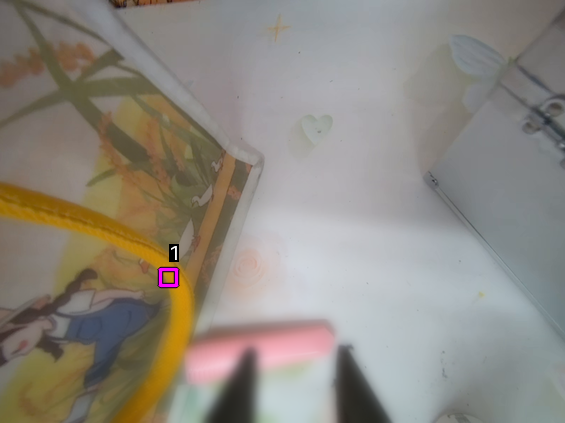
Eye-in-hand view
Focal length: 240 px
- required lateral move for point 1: Left
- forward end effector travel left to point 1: 64 mm
